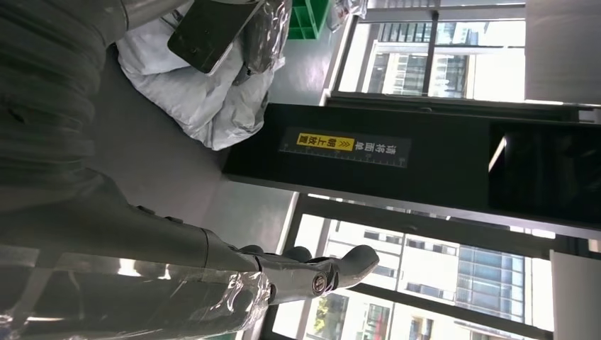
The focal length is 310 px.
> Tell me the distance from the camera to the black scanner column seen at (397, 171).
I'd estimate 44.2 centimetres.
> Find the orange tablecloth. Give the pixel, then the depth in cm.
I can't see the orange tablecloth here.
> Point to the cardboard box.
No cardboard box in view, so I can't say.
